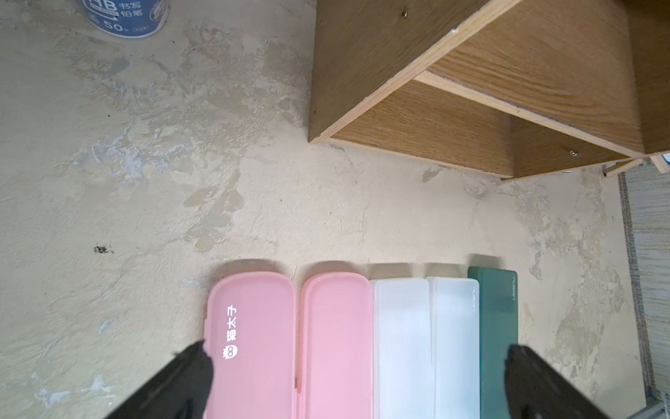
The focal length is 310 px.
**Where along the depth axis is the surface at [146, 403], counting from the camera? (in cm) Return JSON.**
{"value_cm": 7.5}

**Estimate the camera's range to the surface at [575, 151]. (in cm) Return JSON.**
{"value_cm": 35.2}

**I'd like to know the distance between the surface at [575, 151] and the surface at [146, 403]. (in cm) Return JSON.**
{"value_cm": 45.2}

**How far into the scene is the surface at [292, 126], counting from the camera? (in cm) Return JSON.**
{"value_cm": 32.4}

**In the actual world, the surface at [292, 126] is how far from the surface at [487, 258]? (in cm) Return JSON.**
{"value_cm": 31.4}

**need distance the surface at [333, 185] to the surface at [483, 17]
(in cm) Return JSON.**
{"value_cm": 22.4}

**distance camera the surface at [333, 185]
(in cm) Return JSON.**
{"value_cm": 33.7}

